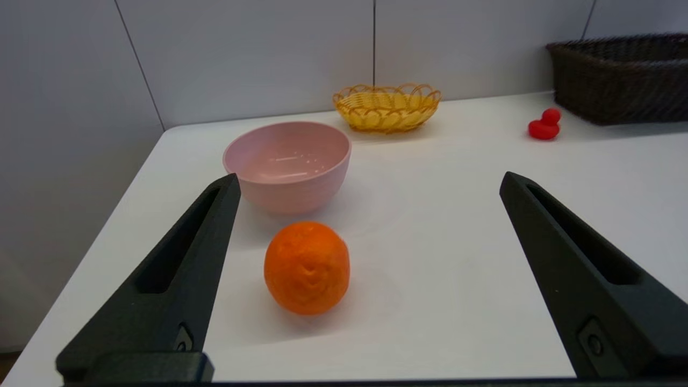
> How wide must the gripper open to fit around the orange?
about 70 millimeters
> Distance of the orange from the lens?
about 274 millimeters
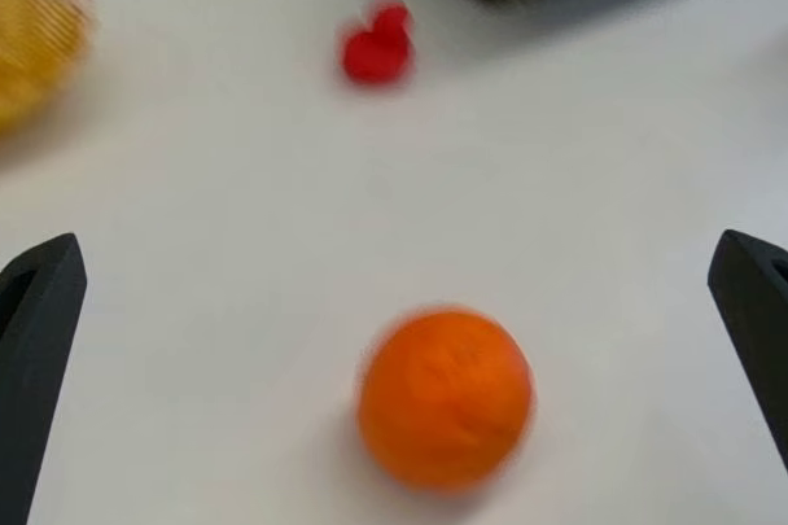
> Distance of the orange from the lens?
about 324 millimeters
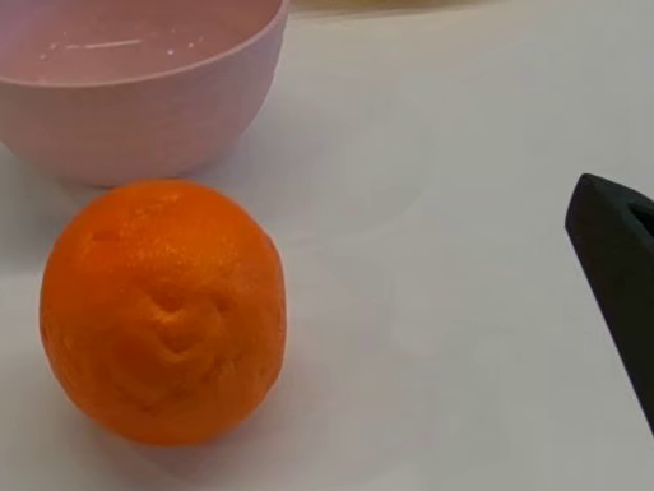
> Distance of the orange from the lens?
about 219 millimeters
